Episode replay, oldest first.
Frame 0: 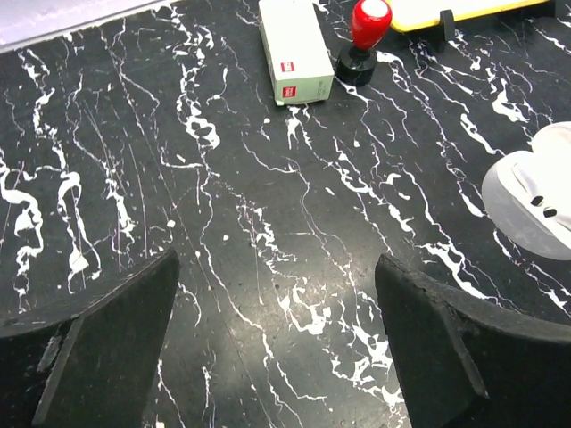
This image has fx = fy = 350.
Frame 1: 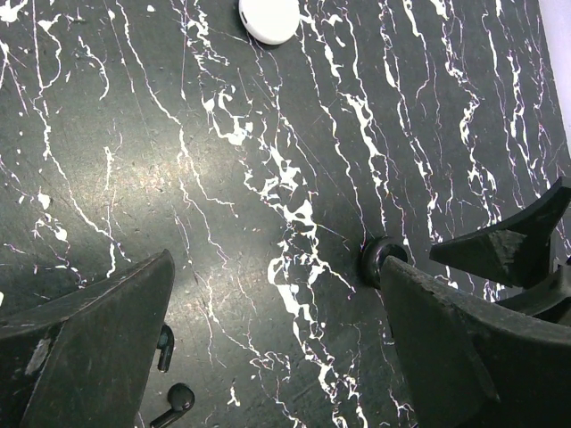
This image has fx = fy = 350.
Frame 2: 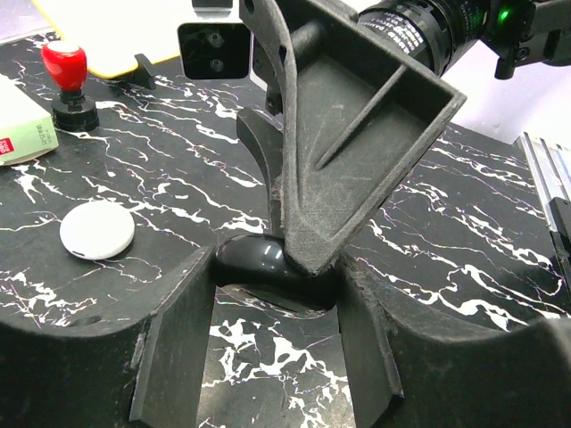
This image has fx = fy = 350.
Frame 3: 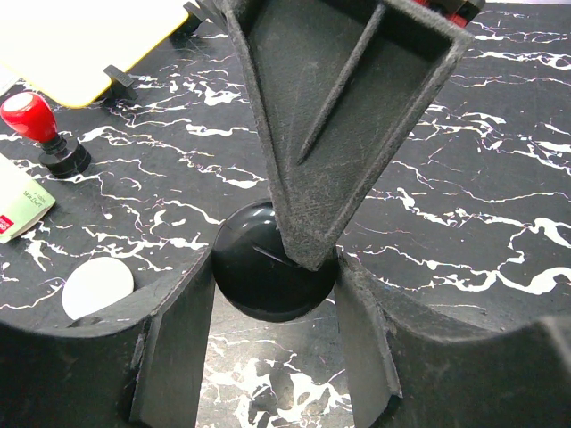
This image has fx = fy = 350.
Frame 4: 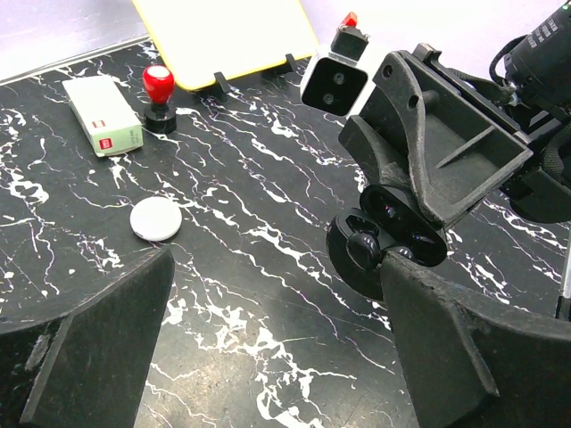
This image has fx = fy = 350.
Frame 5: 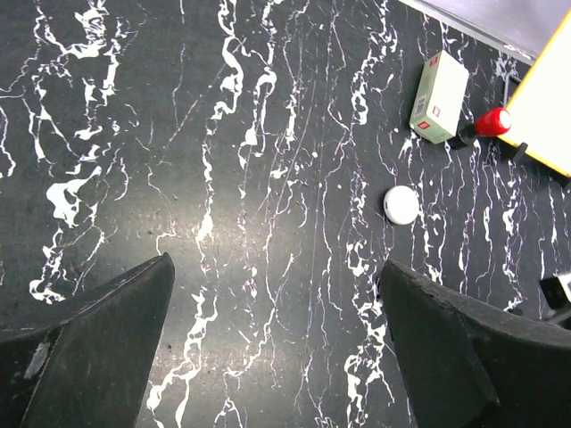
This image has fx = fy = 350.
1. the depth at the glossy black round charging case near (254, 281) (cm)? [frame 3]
about 12.8 centimetres
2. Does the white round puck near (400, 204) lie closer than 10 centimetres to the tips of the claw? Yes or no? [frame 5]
no
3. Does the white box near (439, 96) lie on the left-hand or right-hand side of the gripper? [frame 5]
right
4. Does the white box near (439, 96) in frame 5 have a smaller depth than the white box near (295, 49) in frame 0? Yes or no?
no
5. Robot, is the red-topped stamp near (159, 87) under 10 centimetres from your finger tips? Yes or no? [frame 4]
no
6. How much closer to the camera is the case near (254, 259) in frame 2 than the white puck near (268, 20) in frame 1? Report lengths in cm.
15.2 centimetres
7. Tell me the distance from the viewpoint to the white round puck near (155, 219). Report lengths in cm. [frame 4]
about 34.9 centimetres
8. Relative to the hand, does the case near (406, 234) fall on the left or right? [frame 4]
right
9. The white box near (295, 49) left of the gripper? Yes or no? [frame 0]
no
